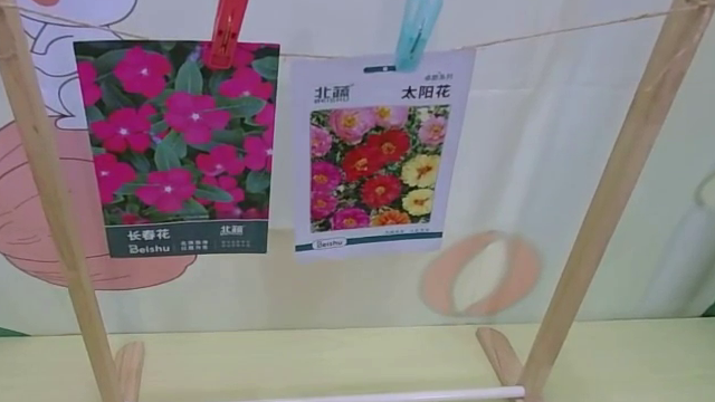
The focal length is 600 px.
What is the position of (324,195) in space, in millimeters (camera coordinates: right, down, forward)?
(-23, -4, 421)

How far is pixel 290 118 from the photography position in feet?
1.27

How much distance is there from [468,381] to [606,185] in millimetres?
303

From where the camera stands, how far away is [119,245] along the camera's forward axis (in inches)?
15.86

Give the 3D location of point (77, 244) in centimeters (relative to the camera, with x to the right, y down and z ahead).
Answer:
(-20.2, 3.5, 41.4)

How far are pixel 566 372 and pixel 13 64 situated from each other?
0.66 metres

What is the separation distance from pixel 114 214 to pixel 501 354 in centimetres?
49.4

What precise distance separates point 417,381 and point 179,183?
0.40 meters

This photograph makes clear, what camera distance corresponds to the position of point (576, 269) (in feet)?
1.75

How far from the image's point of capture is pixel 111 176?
370 millimetres

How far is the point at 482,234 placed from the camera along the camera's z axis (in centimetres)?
68.0

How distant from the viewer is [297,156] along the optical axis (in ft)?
1.31

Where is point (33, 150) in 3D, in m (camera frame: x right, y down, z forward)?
(-0.198, -0.035, 0.355)

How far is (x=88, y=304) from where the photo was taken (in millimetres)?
447

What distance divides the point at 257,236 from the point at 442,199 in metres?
0.14

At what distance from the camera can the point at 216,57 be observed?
338mm

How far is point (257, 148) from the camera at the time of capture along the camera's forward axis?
0.39 meters
